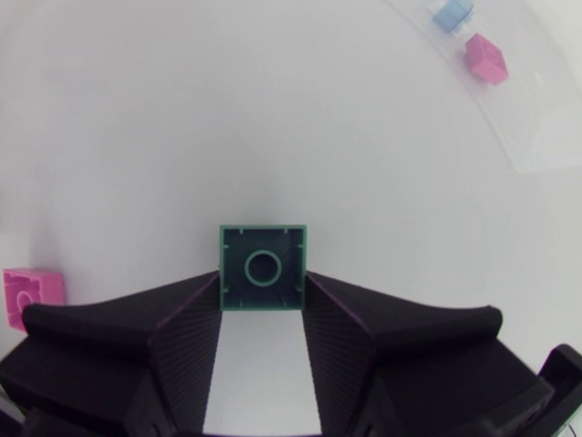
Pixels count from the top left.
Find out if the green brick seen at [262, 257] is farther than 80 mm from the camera yes
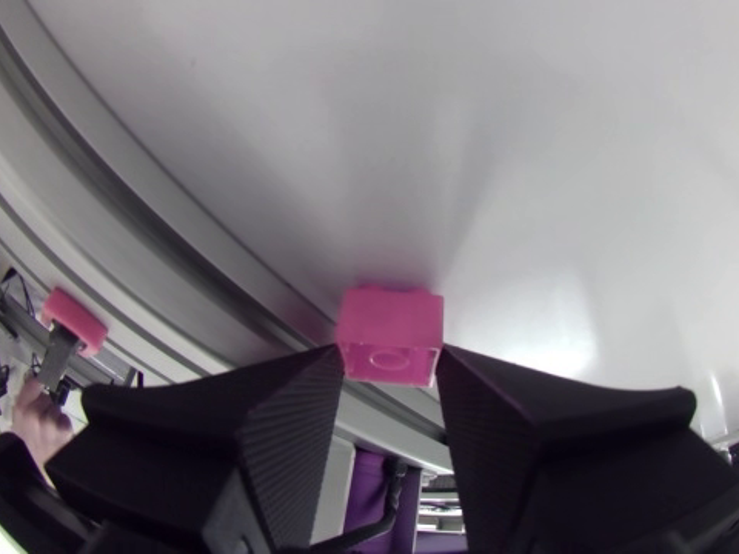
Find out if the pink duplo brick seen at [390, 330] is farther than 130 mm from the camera no
